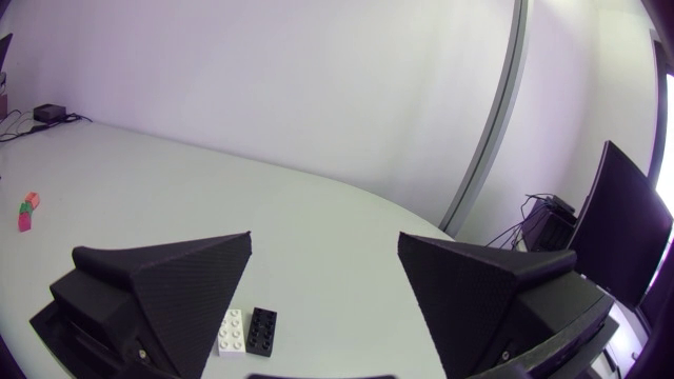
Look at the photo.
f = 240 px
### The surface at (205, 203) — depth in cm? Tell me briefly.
Looks like 47.0 centimetres.

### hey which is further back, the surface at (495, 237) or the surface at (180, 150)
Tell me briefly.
The farther one is the surface at (495, 237).

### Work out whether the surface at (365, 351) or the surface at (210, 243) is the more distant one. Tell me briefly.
My answer is the surface at (365, 351).

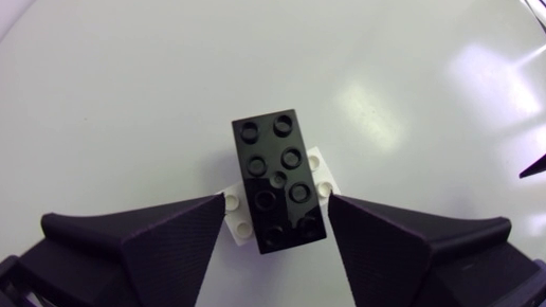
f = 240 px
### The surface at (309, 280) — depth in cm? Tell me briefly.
Looks like 13.6 centimetres.

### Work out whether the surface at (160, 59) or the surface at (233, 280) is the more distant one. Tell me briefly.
My answer is the surface at (160, 59).

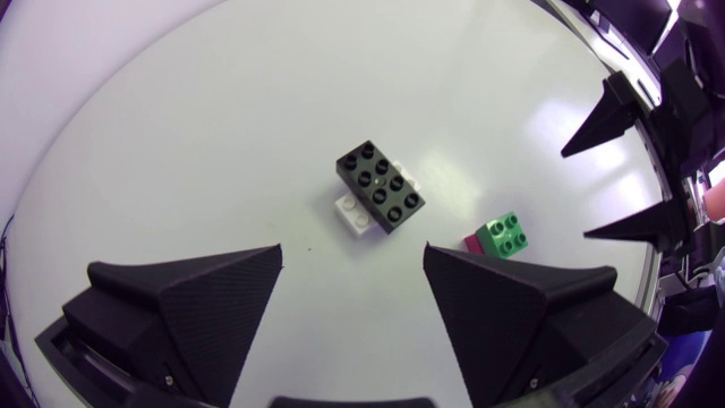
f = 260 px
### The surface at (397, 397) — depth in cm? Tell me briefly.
Looks like 15.0 centimetres.

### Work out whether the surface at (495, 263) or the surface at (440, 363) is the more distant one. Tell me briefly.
My answer is the surface at (440, 363).

